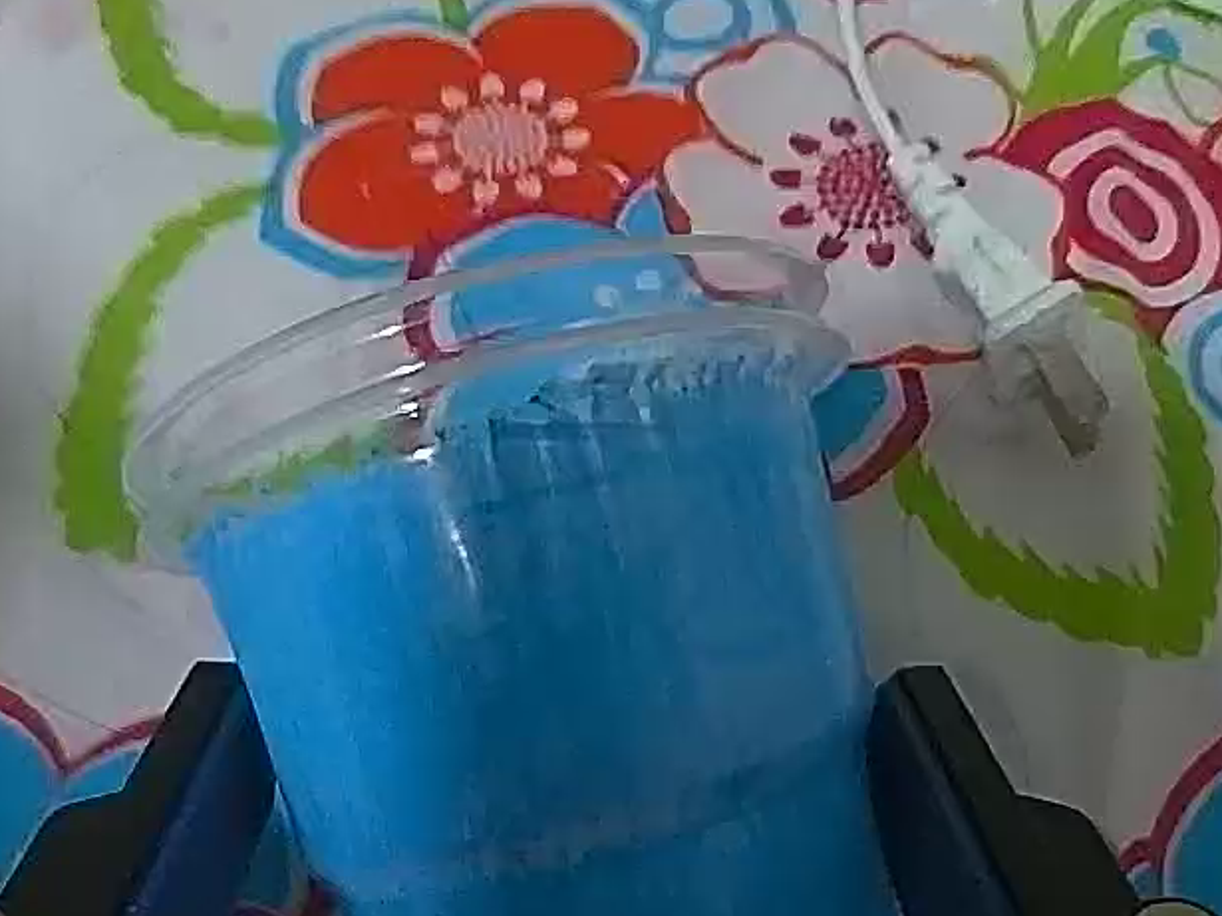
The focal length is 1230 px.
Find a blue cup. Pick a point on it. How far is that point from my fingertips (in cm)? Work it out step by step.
Where the fingertips would meet: pixel (580, 717), depth: about 12.9 cm
Blue cup: pixel (505, 531), depth: about 9.6 cm
Forward = object depth - fingertip depth = 9.6 - 12.9 = -3.3 cm
Right of the fingertips: about -0.6 cm
Down from the fingertips: about -2.5 cm
Total distance = sqrt(forward^2 + right^2 + down^2) = sqrt((-3.3)^2 + (-0.6)^2 + (-2.5)^2) = 4.2 cm
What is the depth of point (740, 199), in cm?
20.2
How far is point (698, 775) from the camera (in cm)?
9.7
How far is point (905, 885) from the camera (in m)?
0.10
